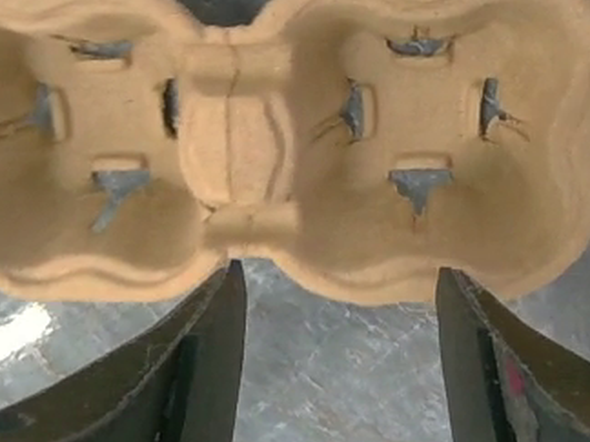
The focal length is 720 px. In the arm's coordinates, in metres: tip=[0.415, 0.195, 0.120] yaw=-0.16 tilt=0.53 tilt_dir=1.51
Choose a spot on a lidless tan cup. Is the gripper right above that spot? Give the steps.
Lidless tan cup: pixel (408, 117)
Where the gripper would land: (360, 146)
Gap right in the picture ~ 0.016 m
Gap up in the picture ~ 0.011 m
Picture right, in the arm's axes = (cos(yaw), sin(yaw)) = (cos(-0.16), sin(-0.16)) = (0.987, -0.159)
Picture up, in the arm's axes = (-sin(yaw), cos(yaw)) = (0.159, 0.987)
Move = gap right * picture right + gap up * picture up = 0.016 * (0.987, -0.159) + 0.011 * (0.159, 0.987) = (0.018, 0.008) m
New position = tip + move = (0.415, 0.195) + (0.018, 0.008) = (0.433, 0.203) m
Distance to move = sqrt(0.018**2 + 0.008**2) = 0.01970 m
Lined up (within 0.02 m)? 0.01970 < 0.02, so yes
